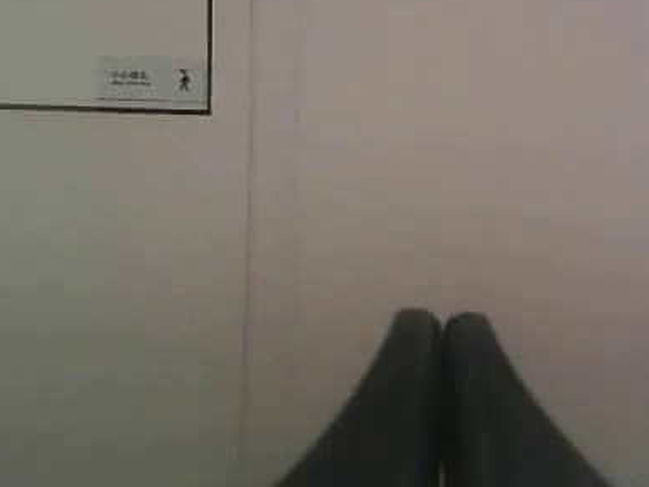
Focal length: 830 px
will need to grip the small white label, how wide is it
2.5 in.
